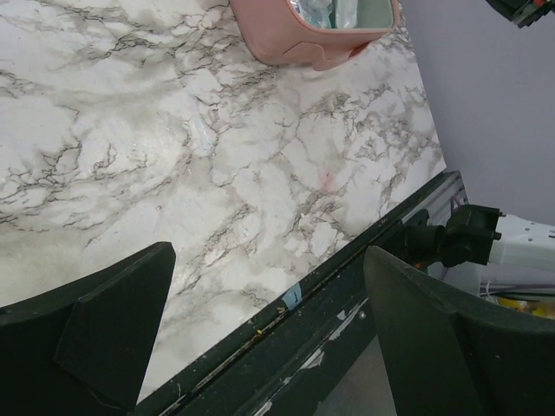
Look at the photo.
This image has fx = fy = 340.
Prompt: How much is the distance from the spot at pixel x=232, y=139 to the spot at pixel x=114, y=242 in cm? Answer in JSON.
Response: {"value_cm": 17.1}

Prompt: The spot at pixel x=251, y=271 closer than the spot at pixel x=114, y=242? Answer in JSON.
Response: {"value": false}

Prompt: the depth at the spot at pixel x=425, y=74 in cm? Answer in JSON.
Response: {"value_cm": 76.1}

Prompt: Which sits further from the lens, the spot at pixel x=253, y=115 or the spot at pixel x=220, y=389? Answer in JSON.
Response: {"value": "spot at pixel x=253, y=115"}

